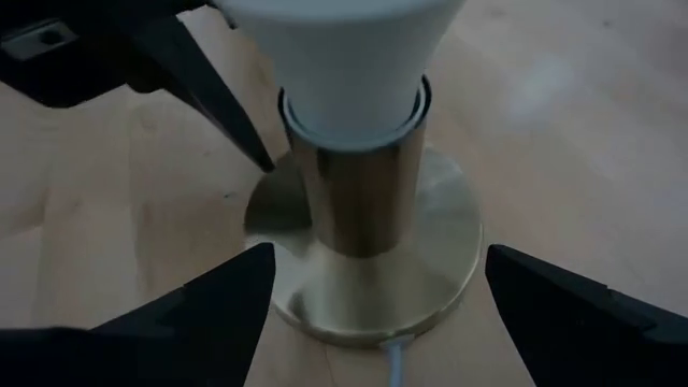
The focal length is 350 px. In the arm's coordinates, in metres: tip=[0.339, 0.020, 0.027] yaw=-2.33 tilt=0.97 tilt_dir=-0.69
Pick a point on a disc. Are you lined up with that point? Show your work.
Disc: at (452, 237)
Where the gripper would land if lowered vertically: (381, 292)
Gap right in the image ~ 0.032 m
Gap up in the image ~ 0.023 m
Image right, in the arm's axes = (cos(yaw), sin(yaw)) = (cos(-2.33), sin(-2.33)) = (-0.688, -0.725)
Image up, in the arm's axes = (-sin(yaw), cos(yaw)) = (0.725, -0.688)
Move = gap right * image right + gap up * image up = 0.032 * (-0.688, -0.725) + 0.023 * (0.725, -0.688) = (-0.005, -0.039) m
New position = tip + move = (0.339, 0.020) + (-0.005, -0.039) = (0.334, -0.019) m
Distance to move = sqrt((-0.005)**2 + (-0.039)**2) = 0.039 m
Lined up (within 0.02 m)? 0.039 >= 0.02, so no
